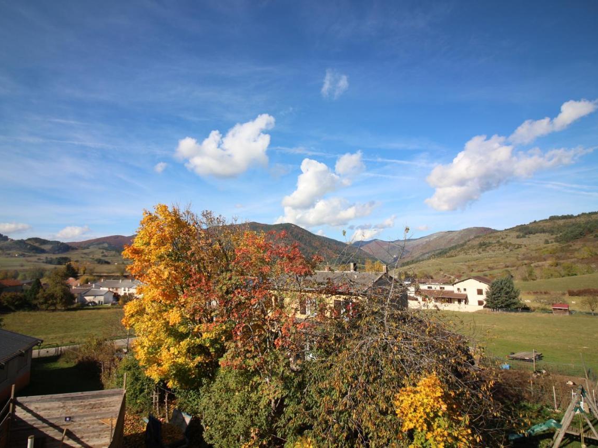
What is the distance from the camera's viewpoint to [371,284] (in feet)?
37.9

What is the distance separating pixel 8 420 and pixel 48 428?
4.45ft

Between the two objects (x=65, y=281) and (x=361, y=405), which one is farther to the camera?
(x=65, y=281)

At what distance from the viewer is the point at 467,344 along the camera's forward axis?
10209mm

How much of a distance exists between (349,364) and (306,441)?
7.65 ft

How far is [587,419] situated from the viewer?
11186mm

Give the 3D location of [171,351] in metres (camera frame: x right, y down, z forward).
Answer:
(-5.70, 5.72, 13.98)

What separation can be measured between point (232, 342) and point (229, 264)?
15.5 feet

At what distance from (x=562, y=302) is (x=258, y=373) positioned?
67885mm

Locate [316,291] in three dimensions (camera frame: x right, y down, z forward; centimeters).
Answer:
(65, 260, 1211)

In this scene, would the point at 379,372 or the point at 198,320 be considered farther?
the point at 198,320

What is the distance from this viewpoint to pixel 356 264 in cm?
3034

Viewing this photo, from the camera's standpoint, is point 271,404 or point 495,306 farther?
point 495,306

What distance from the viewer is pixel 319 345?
416 inches

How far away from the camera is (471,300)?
227ft

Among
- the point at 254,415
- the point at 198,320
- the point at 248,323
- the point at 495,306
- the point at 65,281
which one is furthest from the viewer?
the point at 65,281

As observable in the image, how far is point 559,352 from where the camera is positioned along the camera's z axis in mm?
30488

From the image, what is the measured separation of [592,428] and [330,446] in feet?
29.7

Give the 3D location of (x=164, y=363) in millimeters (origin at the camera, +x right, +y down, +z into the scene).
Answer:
(-5981, 6253, 13906)

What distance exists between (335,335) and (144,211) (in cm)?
1205

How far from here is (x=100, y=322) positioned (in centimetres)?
4697

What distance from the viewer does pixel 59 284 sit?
5861cm

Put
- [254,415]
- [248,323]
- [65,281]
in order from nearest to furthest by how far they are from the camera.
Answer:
[254,415] → [248,323] → [65,281]
